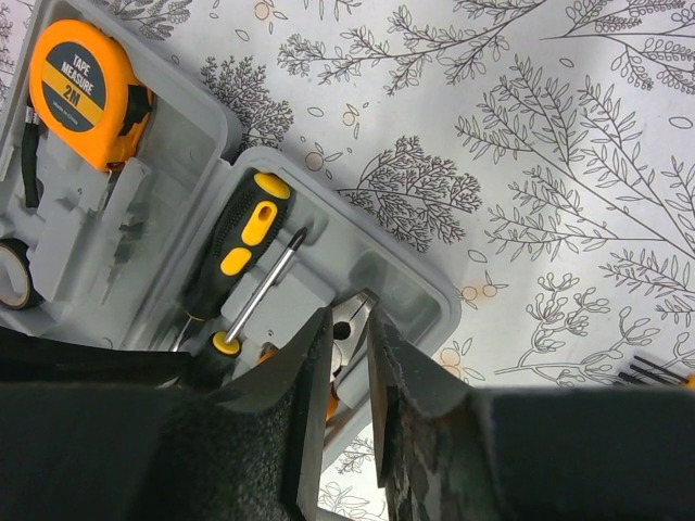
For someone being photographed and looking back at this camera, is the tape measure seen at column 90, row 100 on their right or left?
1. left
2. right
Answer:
2
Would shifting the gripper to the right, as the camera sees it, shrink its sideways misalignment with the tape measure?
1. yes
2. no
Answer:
2
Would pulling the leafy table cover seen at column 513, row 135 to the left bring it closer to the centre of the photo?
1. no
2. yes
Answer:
2
